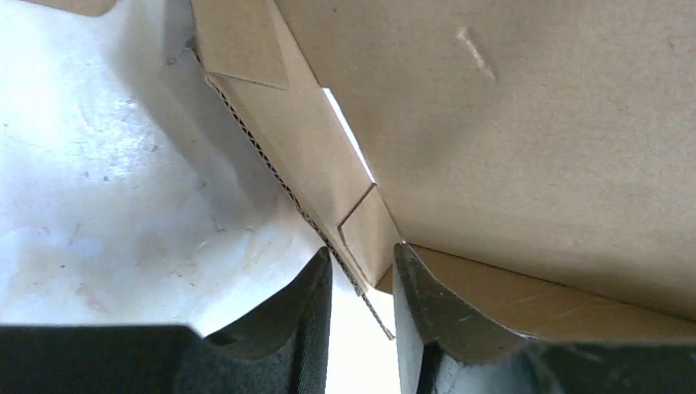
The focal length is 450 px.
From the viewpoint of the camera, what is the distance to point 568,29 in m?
0.101

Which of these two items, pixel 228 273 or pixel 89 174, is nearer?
pixel 89 174

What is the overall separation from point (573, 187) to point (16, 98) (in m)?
0.147

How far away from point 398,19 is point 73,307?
4.57 inches

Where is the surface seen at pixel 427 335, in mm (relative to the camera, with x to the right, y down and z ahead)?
(14, 24, 78)

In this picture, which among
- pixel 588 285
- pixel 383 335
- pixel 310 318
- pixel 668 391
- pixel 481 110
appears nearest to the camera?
pixel 668 391

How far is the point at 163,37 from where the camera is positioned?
11.8cm

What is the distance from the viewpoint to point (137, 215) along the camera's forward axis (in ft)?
0.401

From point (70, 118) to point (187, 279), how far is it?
5.6 centimetres

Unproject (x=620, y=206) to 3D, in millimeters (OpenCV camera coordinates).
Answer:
(81, 3, 129)

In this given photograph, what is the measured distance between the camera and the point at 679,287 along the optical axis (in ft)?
0.454

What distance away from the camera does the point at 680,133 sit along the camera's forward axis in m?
0.102

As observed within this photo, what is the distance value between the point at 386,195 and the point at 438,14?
0.318 ft

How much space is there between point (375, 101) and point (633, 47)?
0.083m

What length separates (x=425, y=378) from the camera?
0.246ft

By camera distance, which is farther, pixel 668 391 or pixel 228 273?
pixel 228 273

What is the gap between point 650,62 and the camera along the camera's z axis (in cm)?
9.5

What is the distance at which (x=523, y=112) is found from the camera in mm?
125

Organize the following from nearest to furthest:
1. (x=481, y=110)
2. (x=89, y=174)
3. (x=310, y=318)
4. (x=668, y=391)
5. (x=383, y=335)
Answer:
1. (x=668, y=391)
2. (x=310, y=318)
3. (x=89, y=174)
4. (x=481, y=110)
5. (x=383, y=335)

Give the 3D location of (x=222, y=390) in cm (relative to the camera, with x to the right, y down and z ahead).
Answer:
(-1.3, 2.0, 4.6)

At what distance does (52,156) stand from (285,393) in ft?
0.270

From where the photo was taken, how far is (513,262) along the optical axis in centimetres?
18.4

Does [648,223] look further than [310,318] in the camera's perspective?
Yes
